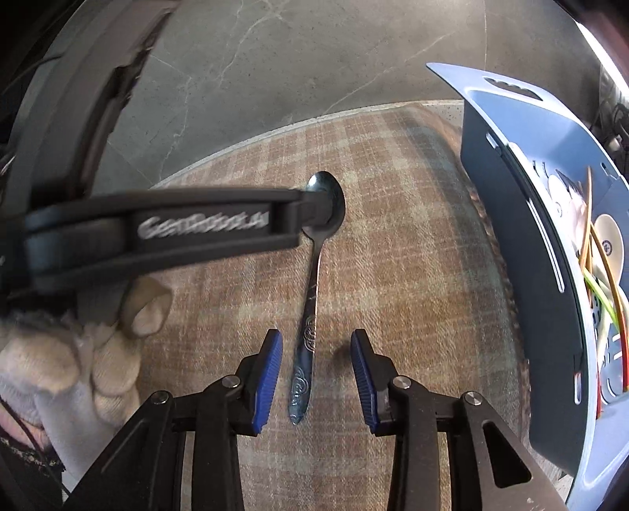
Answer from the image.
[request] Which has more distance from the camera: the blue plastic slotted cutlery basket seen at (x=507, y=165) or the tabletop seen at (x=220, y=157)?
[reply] The tabletop.
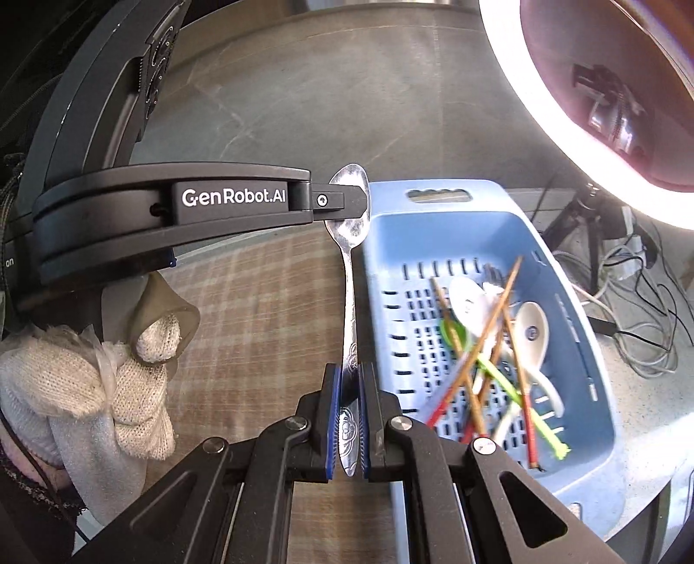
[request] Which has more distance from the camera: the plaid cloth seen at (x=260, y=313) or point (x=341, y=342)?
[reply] The plaid cloth seen at (x=260, y=313).
